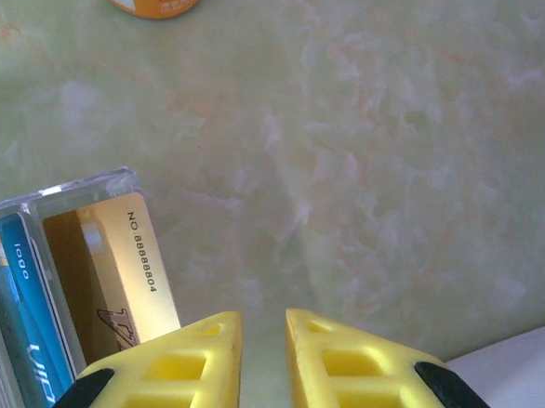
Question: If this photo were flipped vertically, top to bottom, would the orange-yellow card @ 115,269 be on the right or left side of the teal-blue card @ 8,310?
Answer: right

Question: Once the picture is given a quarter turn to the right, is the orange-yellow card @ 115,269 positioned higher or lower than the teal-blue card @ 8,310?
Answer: lower

